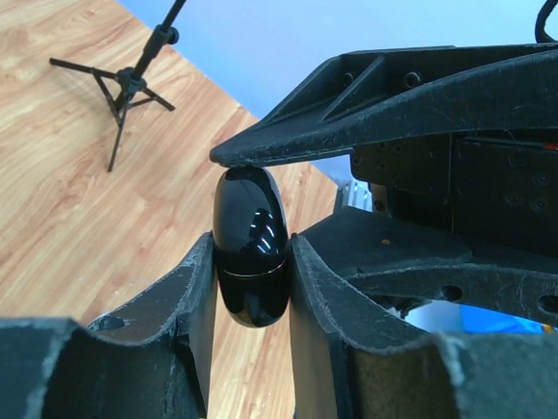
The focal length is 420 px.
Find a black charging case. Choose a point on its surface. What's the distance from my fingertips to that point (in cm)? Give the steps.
Where the fingertips would meet: pixel (254, 240), depth ≈ 14.9 cm
Black charging case: pixel (247, 212), depth ≈ 12.9 cm
Forward = object depth − fingertip depth = 12.9 − 14.9 = -2.0 cm
Right of the fingertips ≈ -0.2 cm
Down from the fingertips ≈ -1.1 cm
Straight-line distance = √(forward² + right² + down²) = √((-2.0)² + (-0.2)² + (-1.1)²) = 2.3 cm
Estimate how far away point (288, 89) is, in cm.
82.5
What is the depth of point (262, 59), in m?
0.804
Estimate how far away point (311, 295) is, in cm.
9.3
